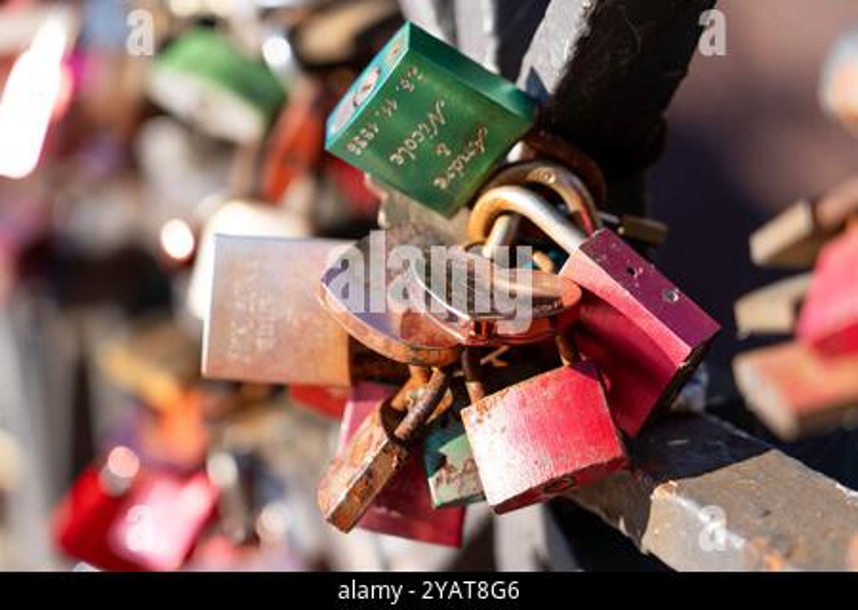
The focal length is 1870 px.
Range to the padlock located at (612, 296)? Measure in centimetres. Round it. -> 37 centimetres
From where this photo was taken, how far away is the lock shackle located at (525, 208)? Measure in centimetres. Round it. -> 40 centimetres
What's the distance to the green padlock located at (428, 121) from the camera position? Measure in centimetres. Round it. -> 39 centimetres
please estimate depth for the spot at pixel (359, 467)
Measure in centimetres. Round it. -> 39 centimetres
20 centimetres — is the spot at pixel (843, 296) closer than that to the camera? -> No
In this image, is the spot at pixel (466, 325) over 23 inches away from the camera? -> No
